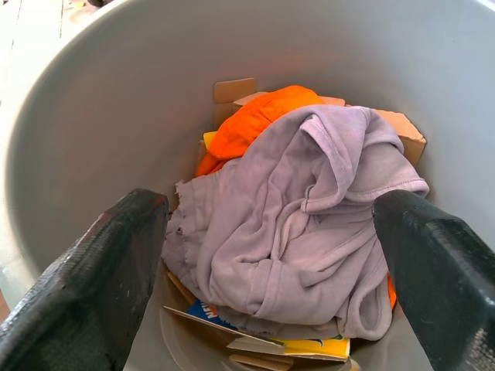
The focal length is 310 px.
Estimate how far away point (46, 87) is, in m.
0.191
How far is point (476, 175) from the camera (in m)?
0.232
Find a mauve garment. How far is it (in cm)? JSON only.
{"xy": [308, 225], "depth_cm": 29.9}
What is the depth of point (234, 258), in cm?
26.0
